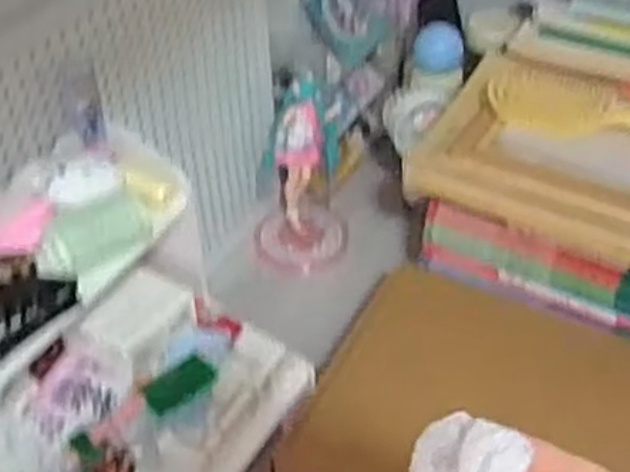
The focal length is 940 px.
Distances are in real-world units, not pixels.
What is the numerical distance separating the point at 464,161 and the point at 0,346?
0.428 meters

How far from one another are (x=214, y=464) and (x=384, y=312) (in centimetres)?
23.1

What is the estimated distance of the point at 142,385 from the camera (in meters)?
0.739

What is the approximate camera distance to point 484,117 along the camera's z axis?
2.946 feet

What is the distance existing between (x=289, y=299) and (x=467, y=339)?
0.246 m

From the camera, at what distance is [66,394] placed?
2.455ft

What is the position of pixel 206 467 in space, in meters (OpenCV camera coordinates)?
(-0.081, 0.173, 0.713)

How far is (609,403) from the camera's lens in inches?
31.81

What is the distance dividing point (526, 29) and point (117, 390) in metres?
0.569

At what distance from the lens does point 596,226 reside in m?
0.821

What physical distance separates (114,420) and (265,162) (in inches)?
14.83

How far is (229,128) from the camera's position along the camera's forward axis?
38.00 inches

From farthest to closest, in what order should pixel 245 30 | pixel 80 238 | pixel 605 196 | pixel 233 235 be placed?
pixel 233 235 > pixel 245 30 > pixel 605 196 > pixel 80 238

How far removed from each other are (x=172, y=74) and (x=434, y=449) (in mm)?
597

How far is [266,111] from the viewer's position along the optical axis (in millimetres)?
993

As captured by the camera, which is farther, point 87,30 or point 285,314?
point 285,314

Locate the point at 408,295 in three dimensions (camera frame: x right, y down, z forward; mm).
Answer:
(87, 54, 877)

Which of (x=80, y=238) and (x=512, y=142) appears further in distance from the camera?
(x=512, y=142)

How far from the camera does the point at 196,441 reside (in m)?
0.712

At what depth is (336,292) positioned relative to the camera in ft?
3.384

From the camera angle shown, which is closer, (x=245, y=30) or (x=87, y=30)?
(x=87, y=30)

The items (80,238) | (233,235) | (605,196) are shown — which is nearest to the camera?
(80,238)

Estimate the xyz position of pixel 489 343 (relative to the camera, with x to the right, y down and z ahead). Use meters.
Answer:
(0.157, 0.095, 0.849)
